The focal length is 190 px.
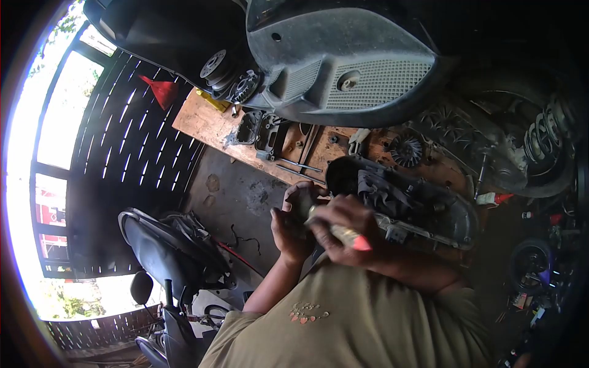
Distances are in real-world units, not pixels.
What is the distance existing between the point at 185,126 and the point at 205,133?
0.715 ft

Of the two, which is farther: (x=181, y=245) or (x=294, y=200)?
(x=181, y=245)

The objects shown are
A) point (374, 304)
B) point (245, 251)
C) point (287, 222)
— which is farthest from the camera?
point (245, 251)

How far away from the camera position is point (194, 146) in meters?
1.695

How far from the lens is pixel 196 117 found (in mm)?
882

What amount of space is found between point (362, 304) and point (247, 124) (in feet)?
2.333

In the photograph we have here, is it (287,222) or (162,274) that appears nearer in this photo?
(287,222)

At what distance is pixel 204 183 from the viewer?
171.8cm

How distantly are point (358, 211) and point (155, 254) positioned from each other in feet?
3.840

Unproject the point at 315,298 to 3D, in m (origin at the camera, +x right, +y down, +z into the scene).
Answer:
(0.023, 0.164, 0.240)

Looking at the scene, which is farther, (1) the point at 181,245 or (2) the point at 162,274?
(1) the point at 181,245

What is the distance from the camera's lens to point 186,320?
47.6 cm

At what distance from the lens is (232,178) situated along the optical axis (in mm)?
1621

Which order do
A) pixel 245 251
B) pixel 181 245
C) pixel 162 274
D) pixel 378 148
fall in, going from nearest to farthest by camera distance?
pixel 378 148
pixel 162 274
pixel 181 245
pixel 245 251

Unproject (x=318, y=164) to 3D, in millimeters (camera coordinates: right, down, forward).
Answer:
(65, -69, 631)

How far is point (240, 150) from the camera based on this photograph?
0.729 metres

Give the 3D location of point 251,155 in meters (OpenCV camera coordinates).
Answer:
(-0.185, -0.118, 0.717)

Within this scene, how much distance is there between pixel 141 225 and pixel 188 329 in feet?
2.670

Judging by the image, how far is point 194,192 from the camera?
1.760 meters

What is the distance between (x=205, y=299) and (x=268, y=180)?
1357mm

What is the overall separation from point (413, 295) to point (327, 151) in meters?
0.513

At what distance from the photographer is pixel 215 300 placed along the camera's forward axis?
143.3 centimetres

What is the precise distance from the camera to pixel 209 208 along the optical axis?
167.4 centimetres
